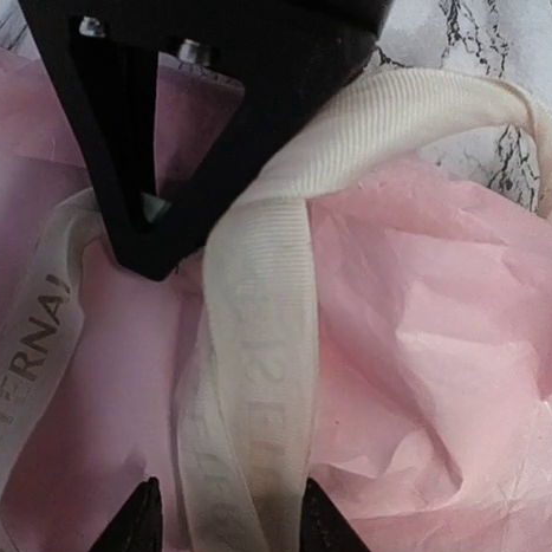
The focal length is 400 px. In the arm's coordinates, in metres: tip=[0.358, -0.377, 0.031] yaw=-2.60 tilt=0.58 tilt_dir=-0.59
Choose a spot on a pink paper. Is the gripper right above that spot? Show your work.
Pink paper: pixel (454, 452)
Where the gripper would land: (227, 499)
Offset right in the picture: about 0.059 m
Offset up in the picture: about 0.010 m
Picture right, in the arm's axes = (cos(yaw), sin(yaw)) = (cos(-2.60), sin(-2.60)) = (-0.857, -0.516)
Picture up, in the arm's axes = (-sin(yaw), cos(yaw)) = (0.516, -0.857)
Move = offset right * picture right + offset up * picture up = 0.059 * (-0.857, -0.516) + 0.010 * (0.516, -0.857) = (-0.045, -0.039) m
Goal = tip + move = (0.358, -0.377) + (-0.045, -0.039) = (0.313, -0.416) m
Distance to move = sqrt((-0.045)^2 + (-0.039)^2) = 0.060 m
Lined up (within 0.02 m)? 0.060 >= 0.02, so no
